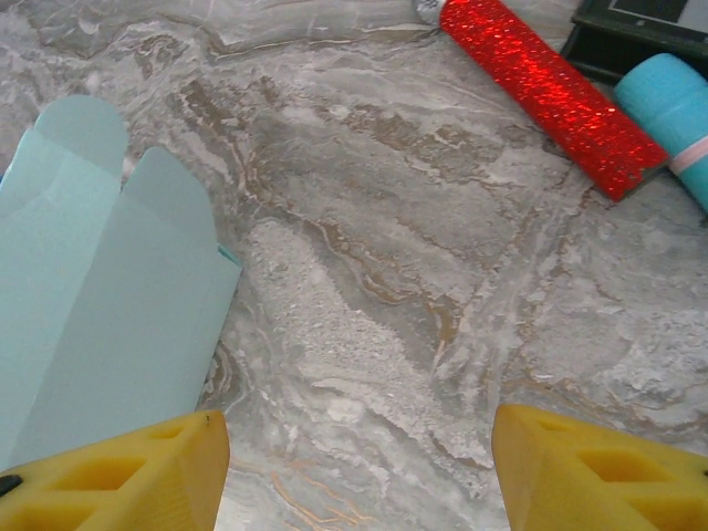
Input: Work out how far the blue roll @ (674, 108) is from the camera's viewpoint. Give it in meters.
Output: 0.253 meters from the camera.
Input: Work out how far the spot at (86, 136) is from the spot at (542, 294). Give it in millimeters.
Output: roughly 263 millimeters
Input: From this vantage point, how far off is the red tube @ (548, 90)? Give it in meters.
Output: The camera is 0.278 meters from the red tube @ (548, 90).
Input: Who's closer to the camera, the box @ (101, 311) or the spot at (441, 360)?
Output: The box @ (101, 311) sits closer.
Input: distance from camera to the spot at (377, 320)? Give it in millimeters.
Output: It's roughly 290 millimeters from the lens.
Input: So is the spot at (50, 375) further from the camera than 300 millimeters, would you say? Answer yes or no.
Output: no
